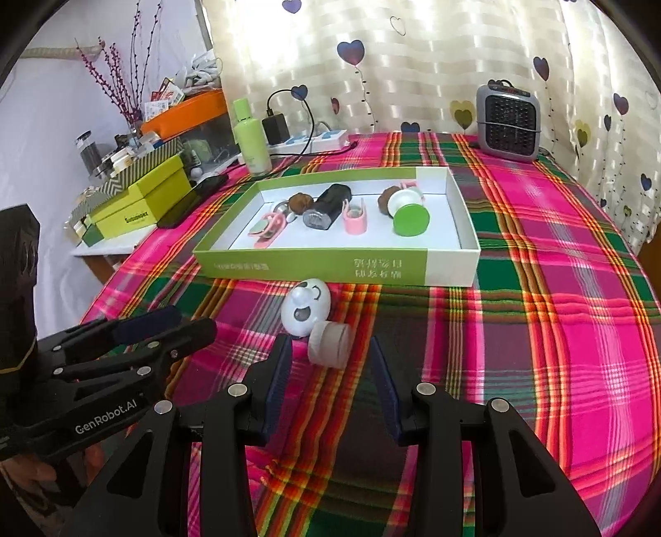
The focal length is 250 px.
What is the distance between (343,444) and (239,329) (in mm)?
117

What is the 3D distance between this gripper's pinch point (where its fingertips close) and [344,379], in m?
0.030

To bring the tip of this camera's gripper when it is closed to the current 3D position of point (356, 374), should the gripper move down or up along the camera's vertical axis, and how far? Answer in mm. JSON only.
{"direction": "down", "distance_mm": 22}

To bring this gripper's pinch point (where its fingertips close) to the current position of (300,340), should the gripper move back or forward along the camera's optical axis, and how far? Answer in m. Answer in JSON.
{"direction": "forward", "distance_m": 0.042}

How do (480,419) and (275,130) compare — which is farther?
(275,130)

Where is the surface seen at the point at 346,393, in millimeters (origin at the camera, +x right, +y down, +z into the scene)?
(10, 68, 138)

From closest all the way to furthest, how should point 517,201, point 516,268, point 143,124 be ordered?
point 516,268, point 517,201, point 143,124

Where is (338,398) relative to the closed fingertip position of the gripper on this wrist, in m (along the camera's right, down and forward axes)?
(0.004, 0.034, 0.007)

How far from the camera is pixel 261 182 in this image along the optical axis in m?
0.311

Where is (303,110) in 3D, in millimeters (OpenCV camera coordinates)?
(-66, -439, 566)

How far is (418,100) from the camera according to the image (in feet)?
1.479

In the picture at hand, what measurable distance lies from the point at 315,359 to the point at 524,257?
19.4 centimetres

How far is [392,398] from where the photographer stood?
0.076 m

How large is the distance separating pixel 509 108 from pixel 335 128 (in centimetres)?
42.0

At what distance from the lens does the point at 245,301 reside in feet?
0.685

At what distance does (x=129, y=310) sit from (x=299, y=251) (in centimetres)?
23.9

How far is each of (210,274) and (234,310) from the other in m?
0.057

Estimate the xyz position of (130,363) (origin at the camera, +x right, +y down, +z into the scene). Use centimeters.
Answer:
(-9.4, 4.1, 8.8)

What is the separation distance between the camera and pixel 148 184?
0.385 meters

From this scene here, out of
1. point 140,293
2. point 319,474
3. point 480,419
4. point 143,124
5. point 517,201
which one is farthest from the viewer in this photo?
point 143,124

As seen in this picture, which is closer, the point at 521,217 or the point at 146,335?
the point at 146,335

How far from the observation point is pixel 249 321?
19.2 centimetres

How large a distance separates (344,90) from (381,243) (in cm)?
48.5

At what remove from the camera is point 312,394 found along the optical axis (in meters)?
0.141

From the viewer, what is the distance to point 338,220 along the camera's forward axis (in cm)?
26.3

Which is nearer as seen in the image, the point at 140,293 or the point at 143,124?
the point at 140,293

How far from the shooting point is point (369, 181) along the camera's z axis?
0.908 ft
